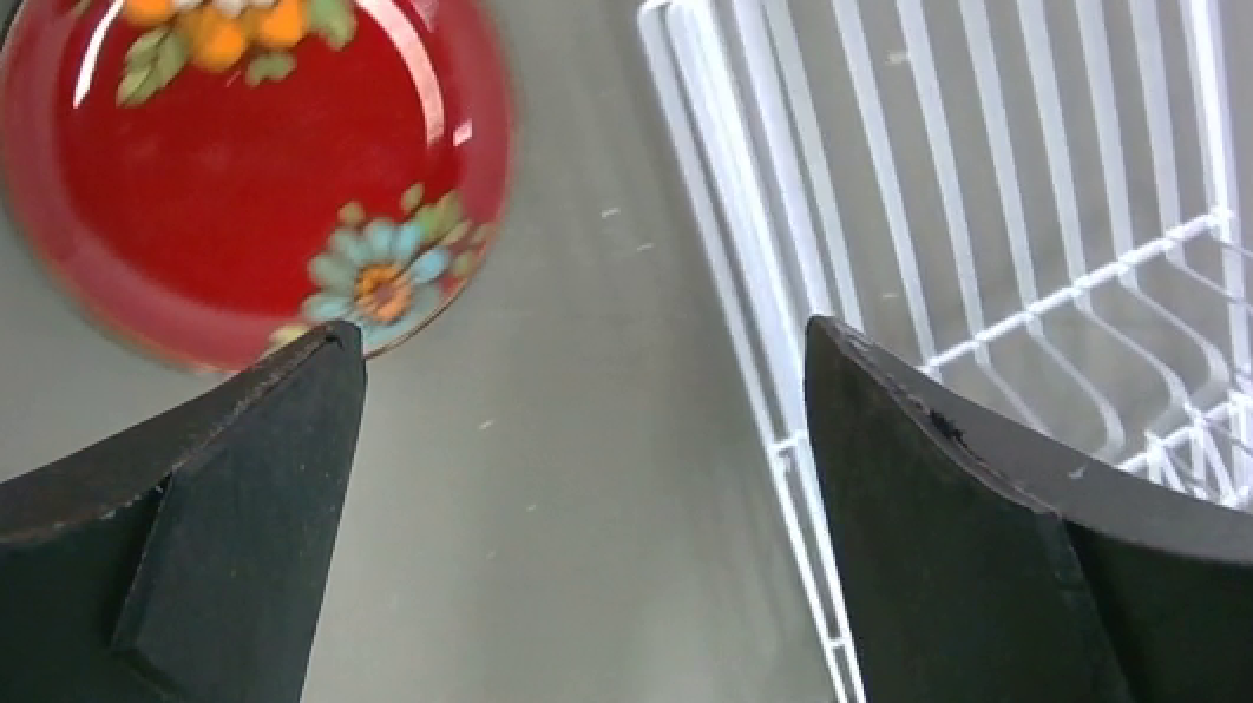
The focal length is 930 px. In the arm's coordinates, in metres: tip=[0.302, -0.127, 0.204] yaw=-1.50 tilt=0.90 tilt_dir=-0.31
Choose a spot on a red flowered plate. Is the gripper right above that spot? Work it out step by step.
Red flowered plate: pixel (244, 116)
Going straight down, the gripper lands at: (360, 256)
Offset right in the picture ≈ -0.036 m
Offset up in the picture ≈ 0.046 m
Picture right, in the arm's axes = (cos(yaw), sin(yaw)) = (cos(-1.50), sin(-1.50)) = (0.071, -0.997)
Picture up, in the arm's axes = (-sin(yaw), cos(yaw)) = (0.997, 0.071)
Move = offset right * picture right + offset up * picture up = -0.036 * (0.071, -0.997) + 0.046 * (0.997, 0.071) = (0.043, 0.039) m
Target = tip + move = (0.302, -0.127) + (0.043, 0.039) = (0.345, -0.088) m
Length of the move = sqrt(0.043^2 + 0.039^2) = 0.058 m
Lined up (within 0.02 m)? 0.058 >= 0.02, so no
